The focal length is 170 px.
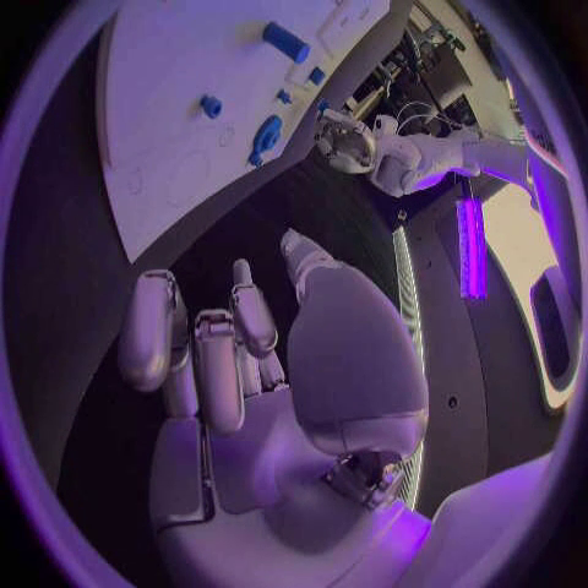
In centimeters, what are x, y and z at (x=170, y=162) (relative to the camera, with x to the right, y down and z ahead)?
(-10.9, -9.7, 11.0)

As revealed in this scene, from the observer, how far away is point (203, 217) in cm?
27.1

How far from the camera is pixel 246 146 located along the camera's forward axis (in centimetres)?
21.3

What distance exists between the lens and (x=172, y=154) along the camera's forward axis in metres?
0.106

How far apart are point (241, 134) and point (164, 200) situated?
0.404ft

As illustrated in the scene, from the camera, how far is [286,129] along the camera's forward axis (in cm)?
28.2

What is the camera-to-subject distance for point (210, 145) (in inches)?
5.65

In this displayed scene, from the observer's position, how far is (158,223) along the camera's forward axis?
0.149m

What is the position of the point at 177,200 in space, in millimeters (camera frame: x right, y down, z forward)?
(-133, -89, 157)

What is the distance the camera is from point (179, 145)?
0.105 meters

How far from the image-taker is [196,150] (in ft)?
0.427

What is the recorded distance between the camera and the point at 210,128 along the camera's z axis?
0.404 feet

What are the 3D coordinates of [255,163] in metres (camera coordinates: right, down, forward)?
(-0.060, -0.184, 0.254)
